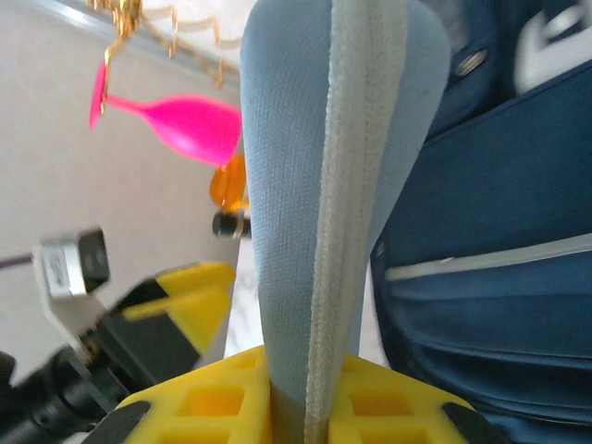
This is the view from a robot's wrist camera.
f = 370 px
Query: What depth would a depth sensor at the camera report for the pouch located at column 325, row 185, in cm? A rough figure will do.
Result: 6
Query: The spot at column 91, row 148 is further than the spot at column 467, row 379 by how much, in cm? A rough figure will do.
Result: 44
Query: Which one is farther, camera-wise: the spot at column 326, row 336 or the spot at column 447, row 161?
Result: spot at column 447, row 161
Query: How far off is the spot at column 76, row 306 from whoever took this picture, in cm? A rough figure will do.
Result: 24
